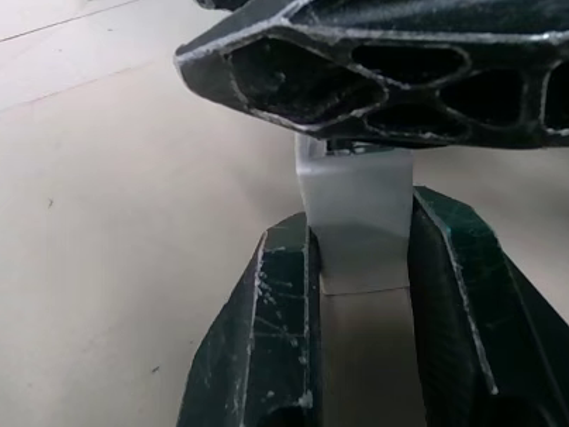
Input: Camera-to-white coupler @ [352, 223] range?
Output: About 0.088 m.
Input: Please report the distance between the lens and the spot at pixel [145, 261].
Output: About 0.114 m.
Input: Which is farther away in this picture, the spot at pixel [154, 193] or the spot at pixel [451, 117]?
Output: The spot at pixel [154, 193].
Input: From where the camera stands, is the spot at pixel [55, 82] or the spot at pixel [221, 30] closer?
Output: The spot at pixel [221, 30].
